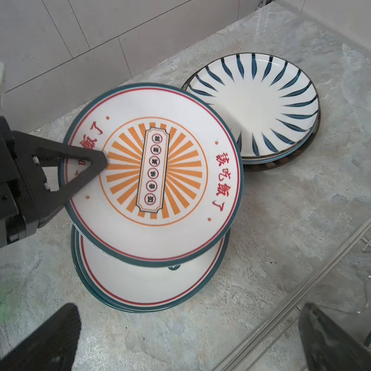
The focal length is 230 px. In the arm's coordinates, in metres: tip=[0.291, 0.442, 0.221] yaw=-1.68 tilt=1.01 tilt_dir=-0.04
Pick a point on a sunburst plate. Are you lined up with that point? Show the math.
Sunburst plate: at (179, 183)
Where the gripper would land if lowered vertically: (202, 326)
Offset right in the image: about -0.020 m
Offset up in the image: about 0.125 m
Image right, in the arm's axes = (cos(yaw), sin(yaw)) = (cos(-1.68), sin(-1.68)) = (-0.109, -0.994)
Image up, in the arm's axes = (-sin(yaw), cos(yaw)) = (0.994, -0.109)
Move = offset right * image right + offset up * image up = -0.020 * (-0.109, -0.994) + 0.125 * (0.994, -0.109) = (0.126, 0.006) m
Target = tip + move = (0.291, 0.442) + (0.126, 0.006) = (0.417, 0.448) m
Distance to move = sqrt(0.126^2 + 0.006^2) = 0.126 m
Lined up (within 0.02 m)? 0.126 >= 0.02, so no
